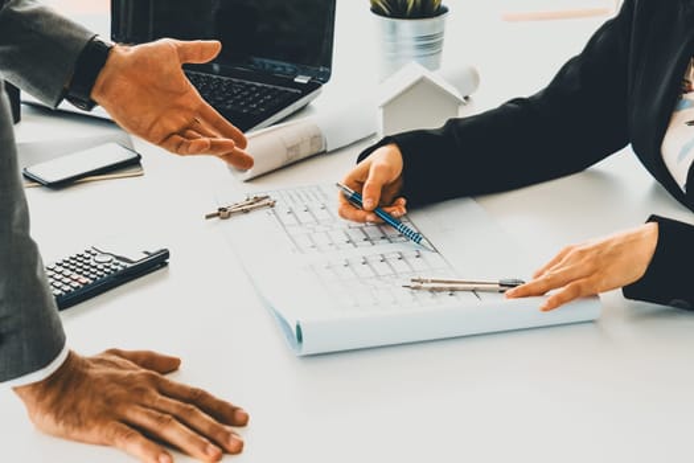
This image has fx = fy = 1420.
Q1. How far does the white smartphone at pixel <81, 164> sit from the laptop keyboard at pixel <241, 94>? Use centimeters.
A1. 30.0 cm

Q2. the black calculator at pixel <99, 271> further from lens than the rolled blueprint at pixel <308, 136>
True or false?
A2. False

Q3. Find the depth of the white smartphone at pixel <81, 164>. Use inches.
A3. 73.4 in

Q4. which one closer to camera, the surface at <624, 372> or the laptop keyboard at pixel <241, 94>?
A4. The surface at <624, 372>

